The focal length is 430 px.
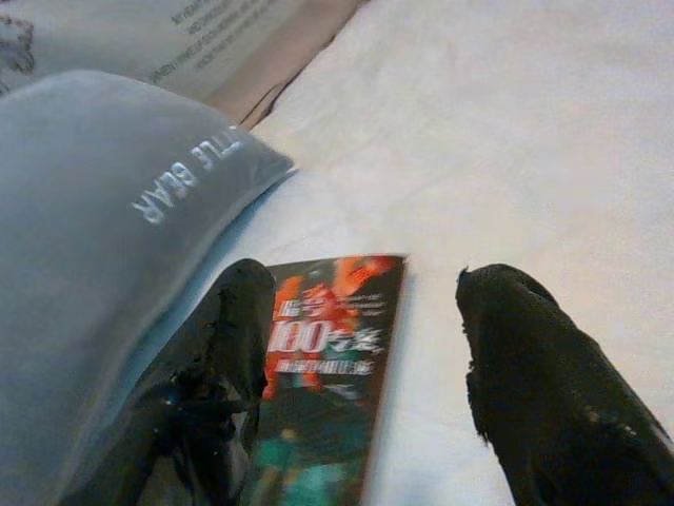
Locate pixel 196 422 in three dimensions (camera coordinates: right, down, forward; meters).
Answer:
(-0.020, 0.024, 0.061)

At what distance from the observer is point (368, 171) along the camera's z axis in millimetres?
438

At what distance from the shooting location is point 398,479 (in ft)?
0.721

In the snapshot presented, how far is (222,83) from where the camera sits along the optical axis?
0.647 meters

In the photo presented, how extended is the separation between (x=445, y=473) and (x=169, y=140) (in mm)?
331

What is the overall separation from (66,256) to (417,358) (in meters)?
0.242

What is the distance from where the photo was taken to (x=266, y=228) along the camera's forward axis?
42.3 cm

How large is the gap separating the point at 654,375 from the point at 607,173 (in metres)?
0.170

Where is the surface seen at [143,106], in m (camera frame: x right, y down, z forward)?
(-0.172, -0.130, 0.387)

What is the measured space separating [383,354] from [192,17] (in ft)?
1.897

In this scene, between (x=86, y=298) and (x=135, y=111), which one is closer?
(x=86, y=298)

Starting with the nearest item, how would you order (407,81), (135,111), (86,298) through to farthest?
(86,298) < (135,111) < (407,81)

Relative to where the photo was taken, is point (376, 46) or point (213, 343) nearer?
point (213, 343)

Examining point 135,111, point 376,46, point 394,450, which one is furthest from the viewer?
point 376,46

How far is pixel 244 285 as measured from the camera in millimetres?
88

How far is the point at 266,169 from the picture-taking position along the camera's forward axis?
1.490 ft

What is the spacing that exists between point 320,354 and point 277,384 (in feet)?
0.107

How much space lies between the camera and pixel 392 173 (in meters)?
0.422

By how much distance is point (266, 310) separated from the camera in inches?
3.83

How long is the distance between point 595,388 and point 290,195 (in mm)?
408

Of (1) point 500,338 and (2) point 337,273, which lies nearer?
(1) point 500,338

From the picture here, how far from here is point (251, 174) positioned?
1.429ft

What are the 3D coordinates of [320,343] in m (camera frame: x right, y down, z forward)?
(-0.009, 0.060, 0.282)
